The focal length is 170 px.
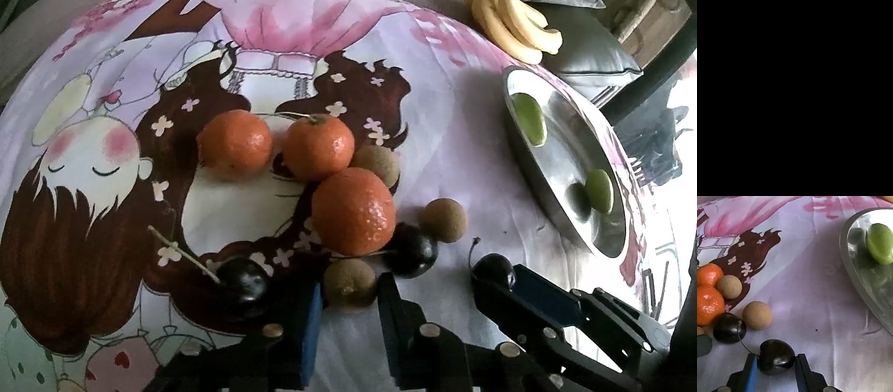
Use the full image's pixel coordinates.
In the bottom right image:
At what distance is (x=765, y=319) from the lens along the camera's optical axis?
0.145 metres

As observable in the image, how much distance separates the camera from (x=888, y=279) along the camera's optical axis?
0.553 feet

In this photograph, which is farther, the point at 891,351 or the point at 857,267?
the point at 857,267

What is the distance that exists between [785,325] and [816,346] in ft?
0.110

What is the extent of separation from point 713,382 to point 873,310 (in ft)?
0.473

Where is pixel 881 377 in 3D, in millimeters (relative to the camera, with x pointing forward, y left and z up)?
(113, -71, -63)

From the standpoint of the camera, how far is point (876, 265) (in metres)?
0.180

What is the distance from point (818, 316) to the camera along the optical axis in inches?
5.94

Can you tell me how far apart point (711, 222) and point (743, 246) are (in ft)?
0.419

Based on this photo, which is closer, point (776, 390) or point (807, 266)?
point (776, 390)

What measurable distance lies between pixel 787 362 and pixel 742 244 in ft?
0.586

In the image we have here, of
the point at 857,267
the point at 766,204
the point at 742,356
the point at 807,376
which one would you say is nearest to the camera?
the point at 807,376

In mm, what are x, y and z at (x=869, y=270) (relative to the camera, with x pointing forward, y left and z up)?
(176, -83, 27)

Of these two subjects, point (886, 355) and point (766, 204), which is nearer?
point (886, 355)

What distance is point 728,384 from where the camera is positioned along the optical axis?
0.263 ft

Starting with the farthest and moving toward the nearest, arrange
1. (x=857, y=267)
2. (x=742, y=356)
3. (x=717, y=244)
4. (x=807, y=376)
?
(x=717, y=244), (x=857, y=267), (x=742, y=356), (x=807, y=376)

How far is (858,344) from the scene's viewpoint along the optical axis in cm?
13.2

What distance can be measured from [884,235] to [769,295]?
14.3cm

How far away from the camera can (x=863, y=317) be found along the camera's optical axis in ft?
0.475

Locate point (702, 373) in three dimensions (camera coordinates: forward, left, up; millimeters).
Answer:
(130, 85, -73)

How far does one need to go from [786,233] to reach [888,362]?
0.195 metres

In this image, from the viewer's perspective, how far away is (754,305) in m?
0.148

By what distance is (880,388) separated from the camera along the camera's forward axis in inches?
4.26
